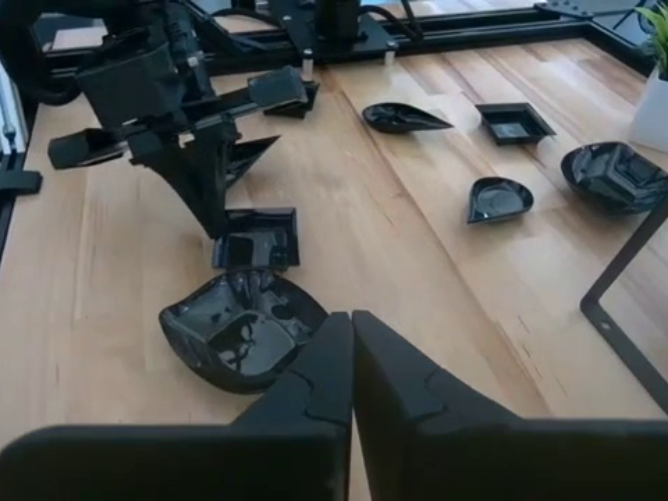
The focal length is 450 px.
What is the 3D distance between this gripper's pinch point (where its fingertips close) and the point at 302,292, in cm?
18.6

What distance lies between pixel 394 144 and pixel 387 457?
409 mm

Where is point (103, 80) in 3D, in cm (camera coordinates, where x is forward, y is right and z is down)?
(23.9, -12.6, -9.3)

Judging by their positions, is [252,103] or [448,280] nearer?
[252,103]

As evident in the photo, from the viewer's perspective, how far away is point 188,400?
26.3 centimetres

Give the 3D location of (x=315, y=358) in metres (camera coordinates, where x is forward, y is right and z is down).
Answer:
(0.077, -0.003, 0.018)

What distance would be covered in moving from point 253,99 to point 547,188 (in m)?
0.282

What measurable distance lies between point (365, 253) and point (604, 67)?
468 mm

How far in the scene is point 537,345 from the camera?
30.6cm

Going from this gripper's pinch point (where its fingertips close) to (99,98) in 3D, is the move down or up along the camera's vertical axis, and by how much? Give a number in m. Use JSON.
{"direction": "up", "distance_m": 0.104}

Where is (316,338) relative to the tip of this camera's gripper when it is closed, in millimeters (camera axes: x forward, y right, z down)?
(-23, -8, -2)

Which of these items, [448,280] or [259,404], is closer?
[259,404]

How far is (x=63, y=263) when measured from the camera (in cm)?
32.7

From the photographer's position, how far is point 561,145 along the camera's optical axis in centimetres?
47.0

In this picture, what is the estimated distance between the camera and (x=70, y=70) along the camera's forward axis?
19.18 inches

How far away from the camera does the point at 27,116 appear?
44.3cm

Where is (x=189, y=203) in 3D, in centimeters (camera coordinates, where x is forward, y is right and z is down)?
(32.1, -10.4, -3.4)

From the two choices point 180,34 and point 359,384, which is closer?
point 359,384

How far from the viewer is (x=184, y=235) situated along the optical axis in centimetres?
35.3

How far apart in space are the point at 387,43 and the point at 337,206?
0.934 feet

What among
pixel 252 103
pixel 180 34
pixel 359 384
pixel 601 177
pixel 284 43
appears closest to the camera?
pixel 359 384

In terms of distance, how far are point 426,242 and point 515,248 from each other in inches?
2.78

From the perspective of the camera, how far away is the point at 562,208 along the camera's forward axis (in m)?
0.404

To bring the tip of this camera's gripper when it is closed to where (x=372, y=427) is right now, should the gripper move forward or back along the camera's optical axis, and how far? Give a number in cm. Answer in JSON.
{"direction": "back", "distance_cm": 2.7}

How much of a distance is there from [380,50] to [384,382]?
1.819ft

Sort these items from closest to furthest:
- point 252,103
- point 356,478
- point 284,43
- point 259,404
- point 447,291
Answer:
point 259,404 < point 356,478 < point 252,103 < point 447,291 < point 284,43

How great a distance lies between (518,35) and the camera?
63.3 centimetres
